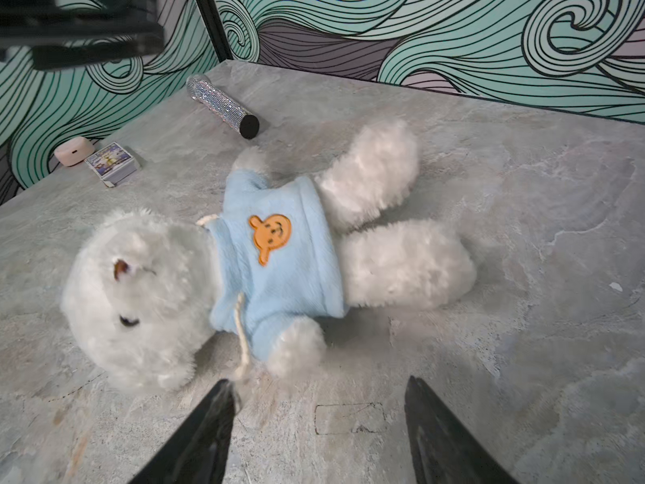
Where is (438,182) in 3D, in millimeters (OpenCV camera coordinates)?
(144, -70, 341)

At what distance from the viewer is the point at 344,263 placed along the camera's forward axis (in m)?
0.21

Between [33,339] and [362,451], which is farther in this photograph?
[33,339]

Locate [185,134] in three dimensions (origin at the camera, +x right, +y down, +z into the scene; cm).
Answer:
(-25.8, -19.1, 50.6)

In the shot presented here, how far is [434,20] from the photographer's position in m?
0.43

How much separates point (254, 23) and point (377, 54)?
0.32 metres

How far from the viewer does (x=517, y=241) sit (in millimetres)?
280

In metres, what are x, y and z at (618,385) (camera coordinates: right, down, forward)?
(0.214, 0.098, 0.202)

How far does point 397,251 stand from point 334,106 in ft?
1.19

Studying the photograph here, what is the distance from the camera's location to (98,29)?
118mm

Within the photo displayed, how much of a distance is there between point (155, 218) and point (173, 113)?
470 millimetres

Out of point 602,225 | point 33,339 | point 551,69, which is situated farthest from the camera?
point 551,69

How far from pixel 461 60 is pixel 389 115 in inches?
5.88

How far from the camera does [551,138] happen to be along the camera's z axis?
357 mm

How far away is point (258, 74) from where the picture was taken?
60.8cm

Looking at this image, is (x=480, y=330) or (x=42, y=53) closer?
(x=42, y=53)

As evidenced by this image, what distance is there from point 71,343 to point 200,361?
15.7 cm

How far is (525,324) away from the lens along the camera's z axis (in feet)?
0.77

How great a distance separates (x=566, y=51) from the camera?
375 mm

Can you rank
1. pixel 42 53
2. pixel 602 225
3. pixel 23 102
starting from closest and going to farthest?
pixel 42 53, pixel 602 225, pixel 23 102

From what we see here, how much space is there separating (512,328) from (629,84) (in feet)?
1.25

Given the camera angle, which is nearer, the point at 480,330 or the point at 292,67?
the point at 480,330

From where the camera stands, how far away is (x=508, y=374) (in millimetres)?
215
